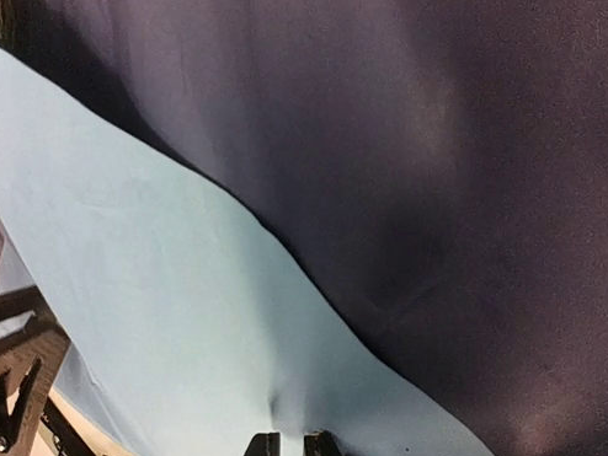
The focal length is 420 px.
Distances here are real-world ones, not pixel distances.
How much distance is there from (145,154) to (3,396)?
158 mm

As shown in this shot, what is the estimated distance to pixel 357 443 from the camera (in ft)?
0.266

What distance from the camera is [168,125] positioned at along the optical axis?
0.261 ft

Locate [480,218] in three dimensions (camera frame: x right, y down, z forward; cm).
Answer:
(2.3, -0.1, 5.2)

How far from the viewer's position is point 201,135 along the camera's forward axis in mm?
75

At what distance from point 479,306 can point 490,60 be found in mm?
34

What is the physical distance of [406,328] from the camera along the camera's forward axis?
66mm

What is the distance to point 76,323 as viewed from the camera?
0.149 meters

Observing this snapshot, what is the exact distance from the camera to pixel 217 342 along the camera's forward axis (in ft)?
0.316

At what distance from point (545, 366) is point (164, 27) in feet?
0.286

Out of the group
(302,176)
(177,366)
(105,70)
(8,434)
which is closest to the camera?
(302,176)

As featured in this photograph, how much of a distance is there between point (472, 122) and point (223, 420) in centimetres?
10.4

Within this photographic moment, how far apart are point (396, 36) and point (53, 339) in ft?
0.565

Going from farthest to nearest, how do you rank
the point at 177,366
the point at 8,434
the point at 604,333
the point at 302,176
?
the point at 8,434
the point at 177,366
the point at 302,176
the point at 604,333

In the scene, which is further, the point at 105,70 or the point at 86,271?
the point at 86,271

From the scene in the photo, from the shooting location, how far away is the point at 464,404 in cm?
6.4

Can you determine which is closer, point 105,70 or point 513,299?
point 513,299

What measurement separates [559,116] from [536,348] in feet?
0.108

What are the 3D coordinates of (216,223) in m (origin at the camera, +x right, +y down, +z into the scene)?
(-0.017, -0.001, 0.080)

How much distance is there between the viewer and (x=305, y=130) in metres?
0.063

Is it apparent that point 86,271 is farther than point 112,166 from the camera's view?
Yes

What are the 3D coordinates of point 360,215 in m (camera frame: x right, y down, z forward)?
(0.008, -0.002, 0.064)

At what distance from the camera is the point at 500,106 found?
0.148 feet
